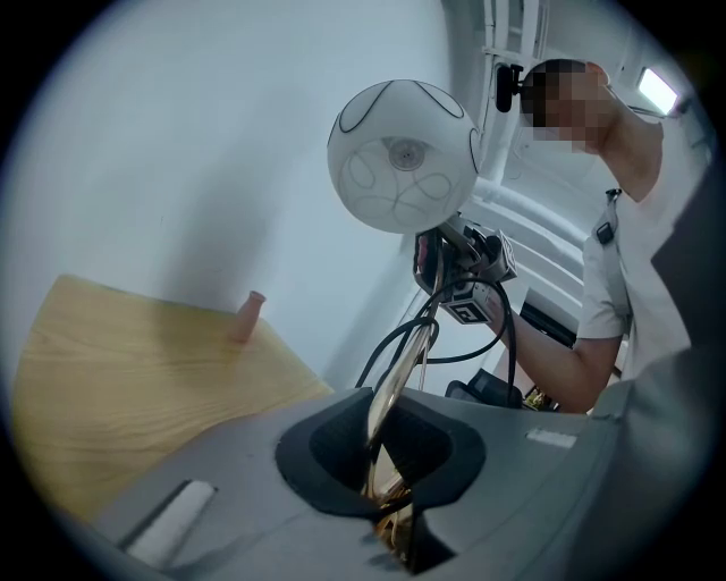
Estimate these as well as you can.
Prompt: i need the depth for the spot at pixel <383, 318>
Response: Close to 1222 millimetres.

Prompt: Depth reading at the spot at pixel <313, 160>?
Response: Somewhere near 431 millimetres.

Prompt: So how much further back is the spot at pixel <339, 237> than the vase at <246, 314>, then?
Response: 362 millimetres.

